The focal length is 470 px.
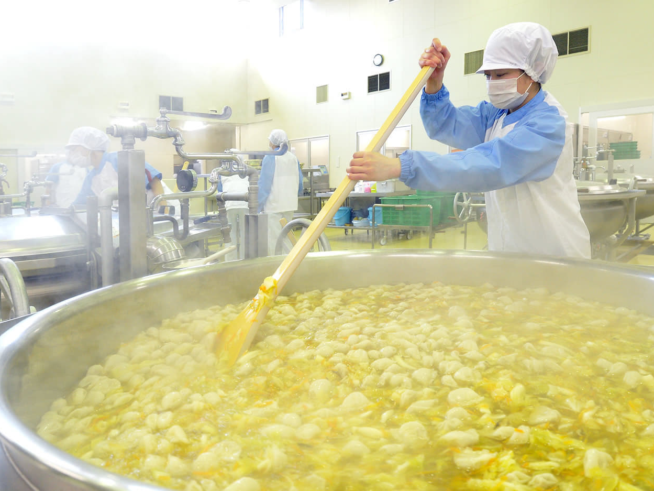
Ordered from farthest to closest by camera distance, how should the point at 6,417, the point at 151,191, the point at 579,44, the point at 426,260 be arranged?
1. the point at 579,44
2. the point at 151,191
3. the point at 426,260
4. the point at 6,417

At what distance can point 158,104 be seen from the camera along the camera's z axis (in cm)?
214

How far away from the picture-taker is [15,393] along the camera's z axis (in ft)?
2.23

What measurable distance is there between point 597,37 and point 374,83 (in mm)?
4475

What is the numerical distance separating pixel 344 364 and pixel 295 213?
5640mm

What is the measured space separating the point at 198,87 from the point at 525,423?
2565 mm

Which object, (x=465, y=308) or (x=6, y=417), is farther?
(x=465, y=308)

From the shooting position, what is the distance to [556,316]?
111 cm

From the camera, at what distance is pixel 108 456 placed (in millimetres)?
678

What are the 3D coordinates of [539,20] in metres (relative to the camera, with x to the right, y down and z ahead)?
(3.64, -3.85, 7.68)

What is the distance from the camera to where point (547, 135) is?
1.31 metres

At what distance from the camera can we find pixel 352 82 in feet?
34.5

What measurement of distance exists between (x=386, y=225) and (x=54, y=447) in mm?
5067

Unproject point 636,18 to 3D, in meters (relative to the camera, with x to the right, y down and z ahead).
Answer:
(4.73, -3.48, 6.69)

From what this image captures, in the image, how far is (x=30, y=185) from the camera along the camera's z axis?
3582 millimetres

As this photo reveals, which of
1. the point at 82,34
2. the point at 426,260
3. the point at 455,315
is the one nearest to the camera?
the point at 455,315

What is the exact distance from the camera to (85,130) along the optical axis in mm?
3257

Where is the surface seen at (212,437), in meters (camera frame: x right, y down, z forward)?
(-0.16, 0.28, 0.72)

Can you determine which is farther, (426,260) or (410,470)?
(426,260)

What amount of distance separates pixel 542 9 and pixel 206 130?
29.3 ft

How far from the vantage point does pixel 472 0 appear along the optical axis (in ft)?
27.8

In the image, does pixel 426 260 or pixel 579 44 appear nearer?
pixel 426 260

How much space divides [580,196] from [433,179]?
2.03 metres
